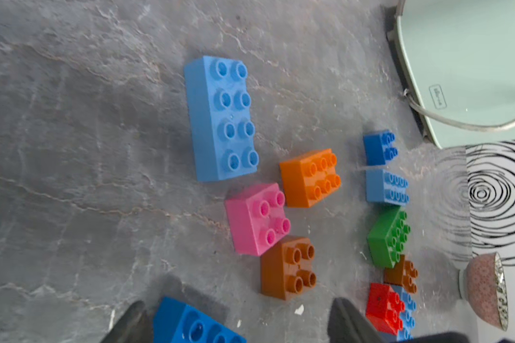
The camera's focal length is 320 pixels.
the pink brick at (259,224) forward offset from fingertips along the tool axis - 8.2 cm.
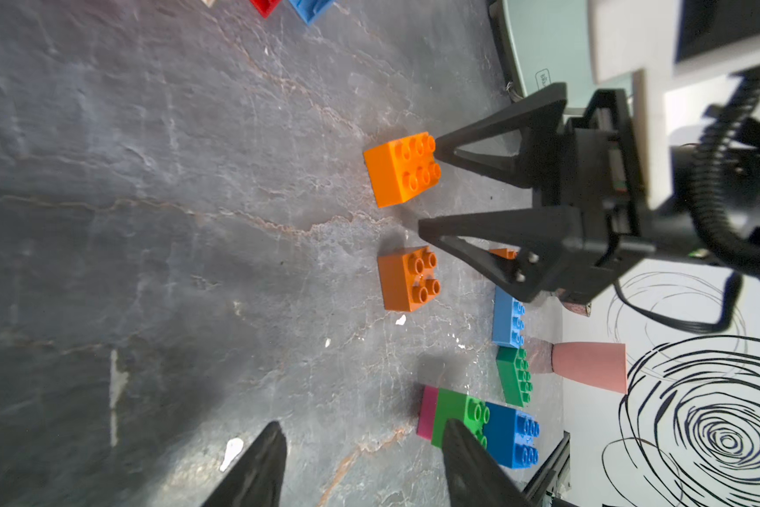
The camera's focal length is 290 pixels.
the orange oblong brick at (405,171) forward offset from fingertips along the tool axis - 11.0 cm.
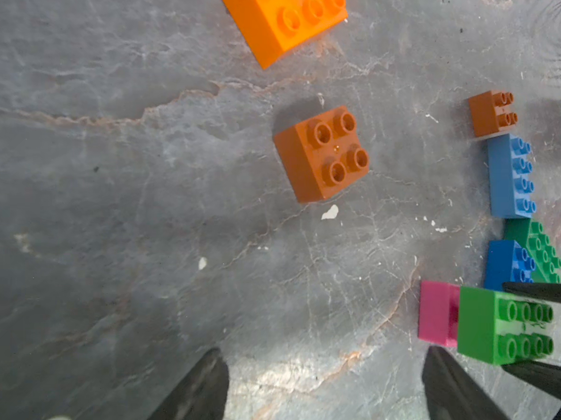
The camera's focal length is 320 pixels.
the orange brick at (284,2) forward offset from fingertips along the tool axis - 8.6 cm.
